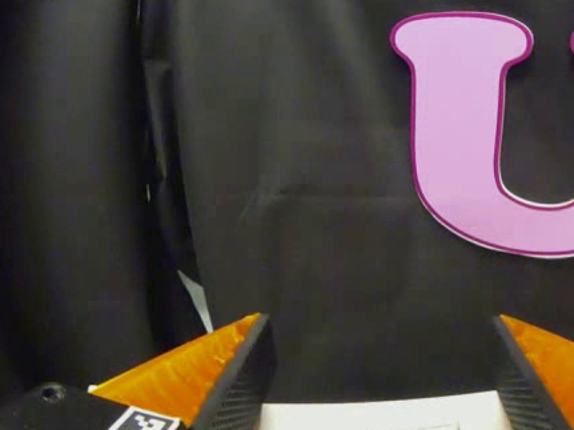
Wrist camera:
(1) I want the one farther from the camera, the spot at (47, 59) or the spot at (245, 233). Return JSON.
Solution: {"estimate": "spot at (245, 233)"}
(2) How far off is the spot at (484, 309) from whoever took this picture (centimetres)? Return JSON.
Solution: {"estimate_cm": 49.2}
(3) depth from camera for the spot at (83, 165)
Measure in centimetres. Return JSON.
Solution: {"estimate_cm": 46.6}
